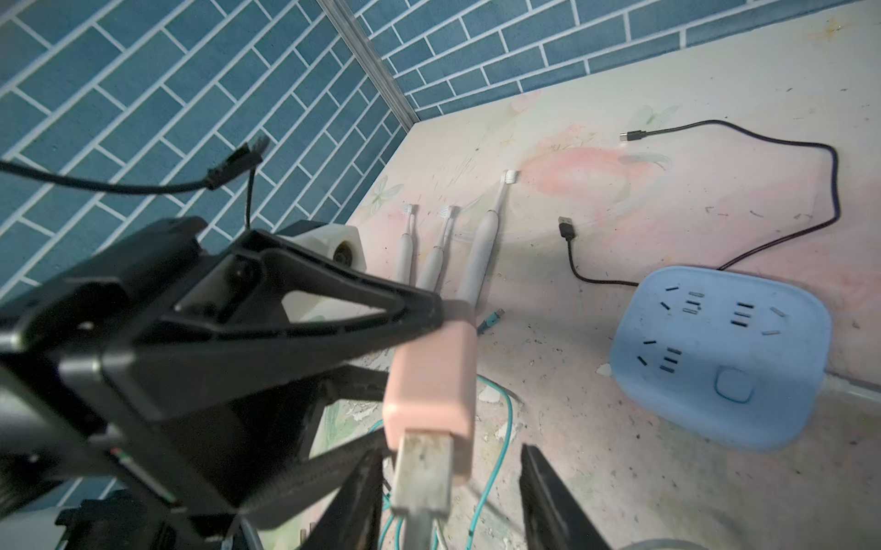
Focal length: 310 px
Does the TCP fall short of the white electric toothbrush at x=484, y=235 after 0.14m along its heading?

yes

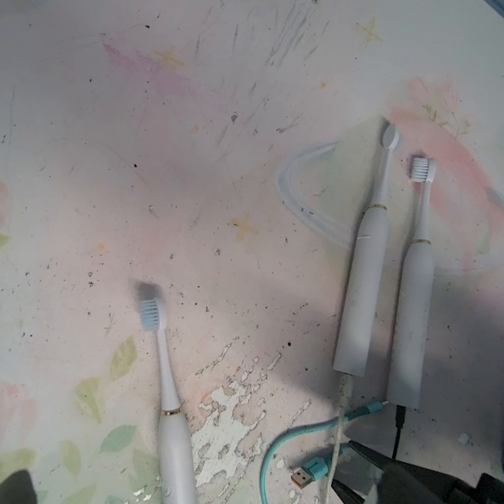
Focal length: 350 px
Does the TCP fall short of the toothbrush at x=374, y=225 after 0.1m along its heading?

yes

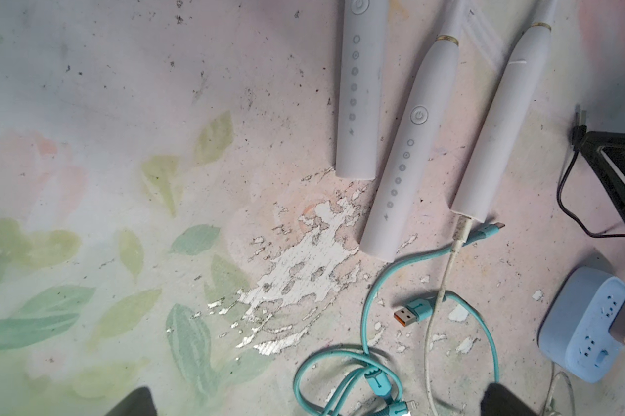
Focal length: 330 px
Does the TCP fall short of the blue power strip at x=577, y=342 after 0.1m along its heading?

yes

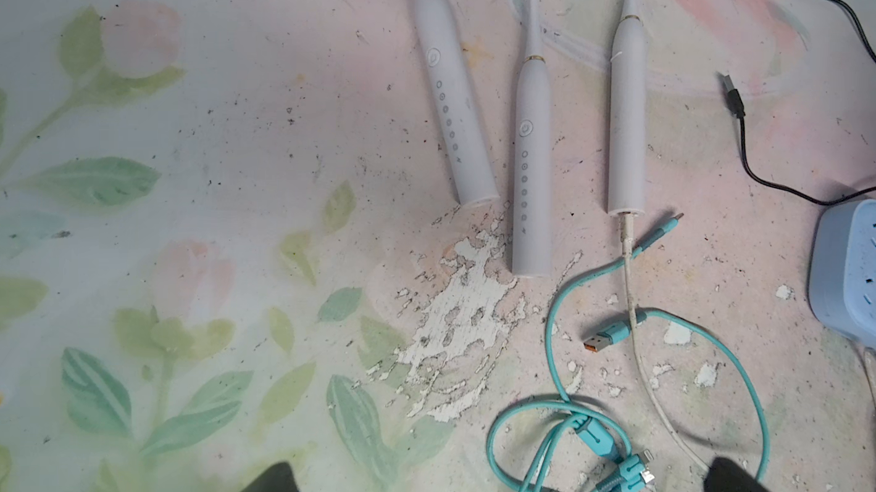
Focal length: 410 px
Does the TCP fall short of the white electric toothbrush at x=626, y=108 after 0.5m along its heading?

no

